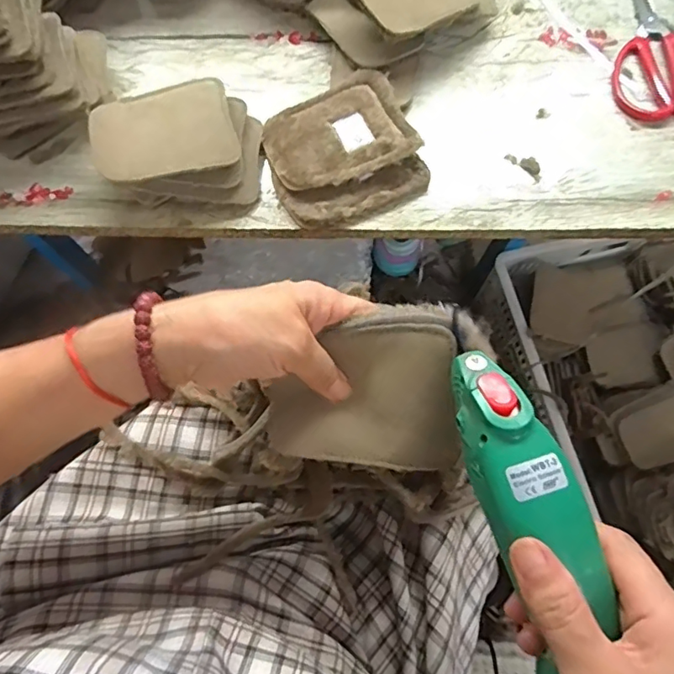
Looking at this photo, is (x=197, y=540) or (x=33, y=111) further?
(x=33, y=111)

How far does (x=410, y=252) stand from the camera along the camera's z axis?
882 millimetres

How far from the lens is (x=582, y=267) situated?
91.8 cm

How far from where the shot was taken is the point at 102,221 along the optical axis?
463 millimetres

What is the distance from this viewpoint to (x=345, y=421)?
1.019 feet

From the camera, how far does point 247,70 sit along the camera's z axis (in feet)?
1.696

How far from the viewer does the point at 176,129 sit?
430mm

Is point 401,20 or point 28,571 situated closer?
point 28,571

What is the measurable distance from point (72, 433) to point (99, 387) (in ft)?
0.130

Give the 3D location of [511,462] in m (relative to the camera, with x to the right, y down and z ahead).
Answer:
(0.078, 0.056, 0.234)

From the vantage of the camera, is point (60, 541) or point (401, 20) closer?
point (60, 541)

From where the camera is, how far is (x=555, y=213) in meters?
0.464

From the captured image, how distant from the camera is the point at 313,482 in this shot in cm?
38.0

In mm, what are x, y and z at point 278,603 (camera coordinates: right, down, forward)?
(-39, 177, 347)

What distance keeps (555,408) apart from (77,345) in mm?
673

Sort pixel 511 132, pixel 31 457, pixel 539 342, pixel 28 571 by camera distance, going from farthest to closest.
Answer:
pixel 539 342 > pixel 511 132 > pixel 28 571 > pixel 31 457

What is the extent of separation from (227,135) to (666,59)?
43.3 cm

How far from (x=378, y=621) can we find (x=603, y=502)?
1.874 feet

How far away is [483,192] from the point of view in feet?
1.528

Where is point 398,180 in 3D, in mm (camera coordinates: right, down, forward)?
(54, -137, 456)

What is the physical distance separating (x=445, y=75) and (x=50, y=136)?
38.0 centimetres

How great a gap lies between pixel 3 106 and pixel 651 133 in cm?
57.1

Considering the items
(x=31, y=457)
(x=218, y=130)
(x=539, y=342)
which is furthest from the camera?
(x=539, y=342)
